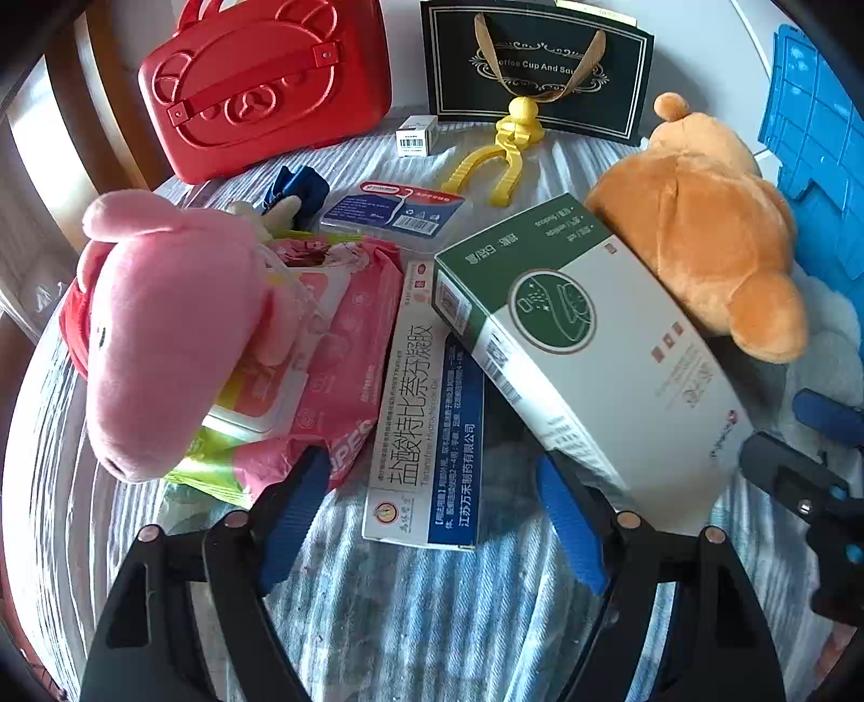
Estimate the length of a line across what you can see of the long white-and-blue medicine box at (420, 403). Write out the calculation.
Physical span ≈ 3.8 cm
Edge pixels: (382, 398), (484, 413)
Span in the image = √((484 − 382)² + (413 − 398)²) = 103 px
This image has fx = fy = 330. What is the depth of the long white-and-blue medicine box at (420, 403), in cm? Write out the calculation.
Depth = focal length × physical span ÷ span in the image = 330 × 3.8 ÷ 103 = 12.2 cm
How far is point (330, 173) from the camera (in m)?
0.284
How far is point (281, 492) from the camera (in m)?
0.082
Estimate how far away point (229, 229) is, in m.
0.094
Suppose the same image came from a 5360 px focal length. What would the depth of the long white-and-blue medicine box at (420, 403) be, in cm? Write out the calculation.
Depth = focal length × physical span ÷ span in the image = 5360 × 3.8 ÷ 103 = 197.7 cm
